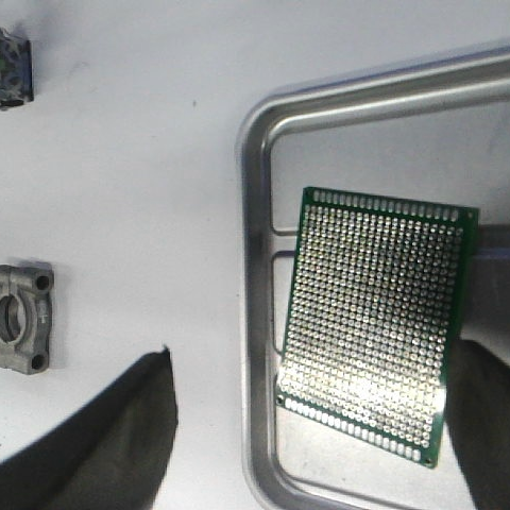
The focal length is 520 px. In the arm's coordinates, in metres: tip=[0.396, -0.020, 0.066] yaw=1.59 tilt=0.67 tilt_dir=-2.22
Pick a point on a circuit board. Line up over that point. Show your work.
Circuit board: at (381, 265)
Spot straight below the gripper: (407, 347)
Offset right in the picture ≈ -0.007 m
Offset up in the picture ≈ 0.026 m
Picture right, in the arm's axes = (cos(yaw), sin(yaw)) = (cos(1.59), sin(1.59)) = (-0.019, 1.000)
Picture up, in the arm's axes = (-sin(yaw), cos(yaw)) = (-1.000, -0.019)
Move = offset right * picture right + offset up * picture up = -0.007 * (-0.019, 1.000) + 0.026 * (-1.000, -0.019) = (-0.026, -0.007) m
Target = tip + move = (0.396, -0.020) + (-0.026, -0.007) = (0.370, -0.027) m
Length of the move = sqrt((-0.026)^2 + (-0.007)^2) = 0.027 m
Lined up before moving (within 0.02 m)? 0.027 >= 0.02, so no
